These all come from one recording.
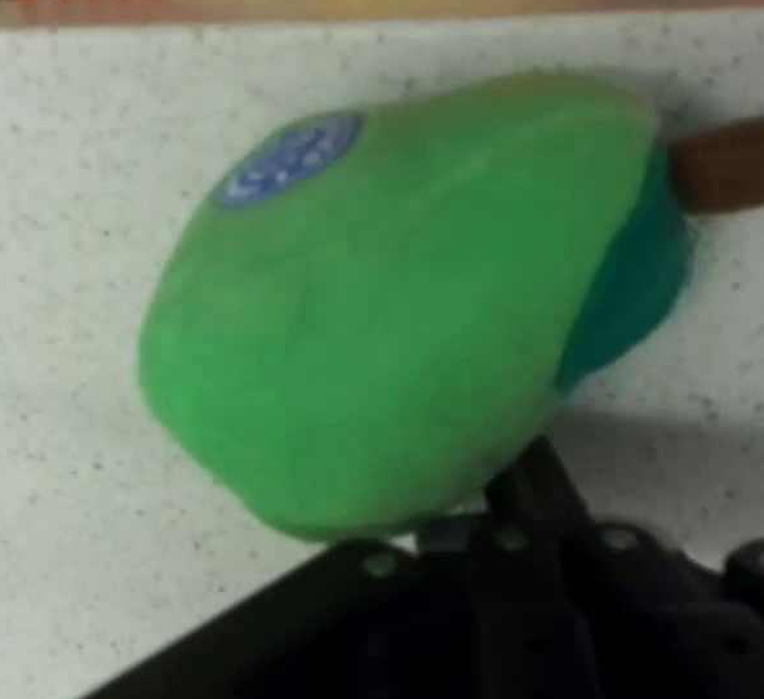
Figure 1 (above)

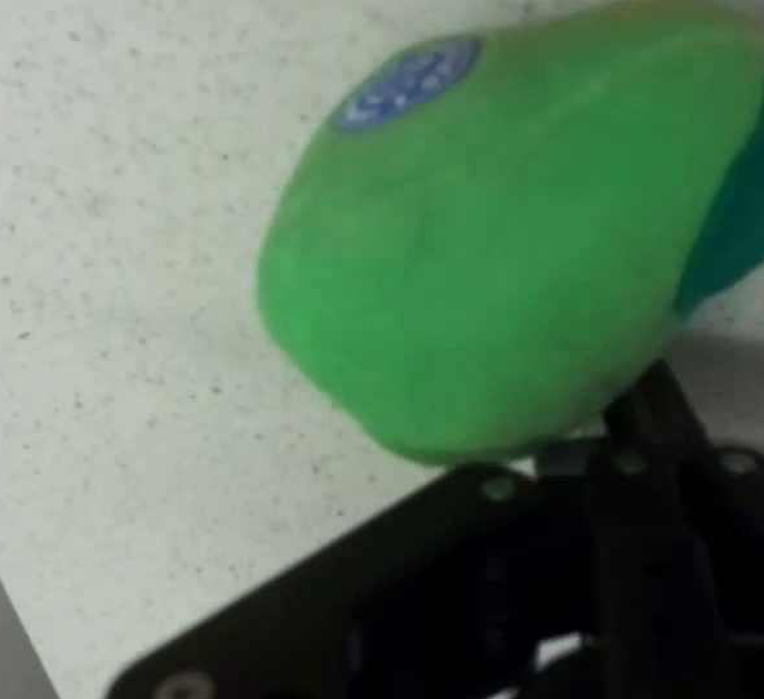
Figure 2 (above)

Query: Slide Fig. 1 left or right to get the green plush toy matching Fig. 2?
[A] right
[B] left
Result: [A] right
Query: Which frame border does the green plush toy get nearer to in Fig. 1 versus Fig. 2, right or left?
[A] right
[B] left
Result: [B] left
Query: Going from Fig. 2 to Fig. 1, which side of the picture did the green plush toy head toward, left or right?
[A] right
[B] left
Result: [B] left
